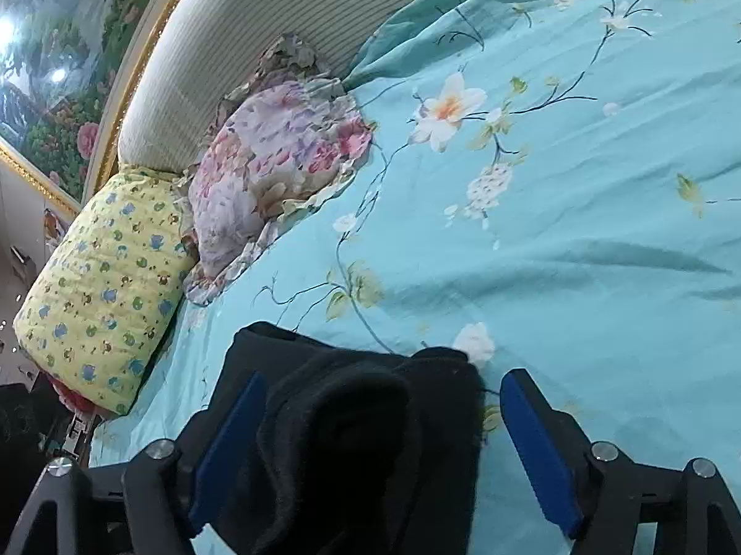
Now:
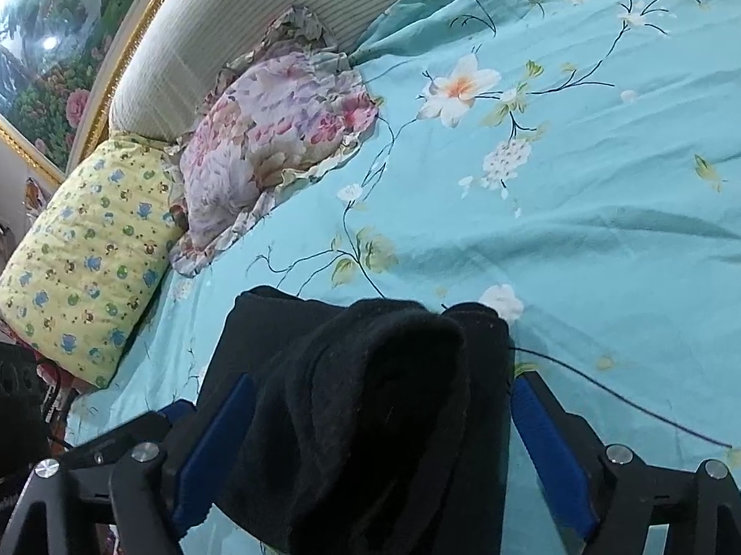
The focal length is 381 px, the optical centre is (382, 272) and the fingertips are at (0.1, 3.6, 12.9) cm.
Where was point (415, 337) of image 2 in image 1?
[361, 394]
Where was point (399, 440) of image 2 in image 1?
[358, 482]
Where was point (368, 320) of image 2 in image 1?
[324, 374]
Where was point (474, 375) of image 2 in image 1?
[432, 423]
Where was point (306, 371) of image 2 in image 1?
[271, 419]
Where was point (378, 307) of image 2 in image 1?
[336, 360]
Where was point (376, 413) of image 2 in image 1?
[333, 459]
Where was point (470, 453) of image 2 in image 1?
[429, 495]
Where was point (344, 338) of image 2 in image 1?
[301, 392]
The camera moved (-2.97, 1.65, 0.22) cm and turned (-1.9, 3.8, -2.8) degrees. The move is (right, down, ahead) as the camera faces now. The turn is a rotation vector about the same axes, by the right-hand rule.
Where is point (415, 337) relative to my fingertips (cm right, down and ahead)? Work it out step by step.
In image 1: (361, 394)
Lens distortion: small
With the camera's turn undone = (361, 394) rotated by (1.9, -3.8, 2.8) degrees = (330, 379)
Parallax in x = 330 − 415 = -85 px
Pixels from centre = 330 − 382 = -52 px
Depth = (focal length × move right − pixels from centre × move ahead) ÷ parallax = (381 × (-2.97) − (-52) × 0.22) ÷ (-85) = (-1131.57 − (-11.44)) ÷ (-85) = -1120.13 ÷ (-85) = 13.2 cm
Right of the camera = (x − centre x) × depth ÷ focal length = (415 − 382) × 13.2 ÷ 381 = 1.1 cm
Down from the camera = (y − centre y) × depth ÷ focal length = (337 − 272) × 13.2 ÷ 381 = 2.3 cm
Offset = (right, down, depth) − fingertips = (1.1, 2.3, 13.2) − (0.1, 3.6, 12.9) = (1.0, -1.3, 0.3) cm
Would closing now pinch that exact spot? maybe
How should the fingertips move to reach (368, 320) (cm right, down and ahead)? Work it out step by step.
In image 1: (324, 374)
Lens distortion: small
With the camera's turn undone = (324, 374) rotated by (1.9, -3.8, 2.8) degrees = (294, 358)
Parallax in x = 294 − 368 = -74 px
Pixels from centre = 294 − 382 = -88 px
Depth = (focal length × move right − pixels from centre × move ahead) ÷ parallax = (381 × (-2.97) − (-88) × 0.22) ÷ (-74) = (-1131.57 − (-19.36)) ÷ (-74) = -1112.21 ÷ (-74) = 15.0 cm
Right of the camera = (x − centre x) × depth ÷ focal length = (368 − 382) × 15.0 ÷ 381 = -0.6 cm
Down from the camera = (y − centre y) × depth ÷ focal length = (320 − 272) × 15.0 ÷ 381 = 1.9 cm
Offset = (right, down, depth) − fingertips = (-0.6, 1.9, 15.0) − (0.1, 3.6, 12.9) = (-0.7, -1.7, 2.1) cm
Would closing now pinch that exact spot? no
